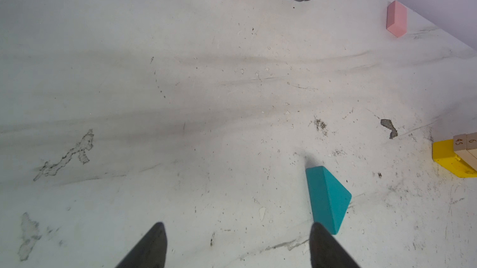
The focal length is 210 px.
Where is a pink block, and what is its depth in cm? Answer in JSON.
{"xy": [396, 11], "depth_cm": 37.9}
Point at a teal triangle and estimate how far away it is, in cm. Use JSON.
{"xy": [331, 198], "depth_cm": 20.3}
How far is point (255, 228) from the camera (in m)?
0.200
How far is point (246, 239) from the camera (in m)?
0.194
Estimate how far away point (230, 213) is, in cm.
19.6
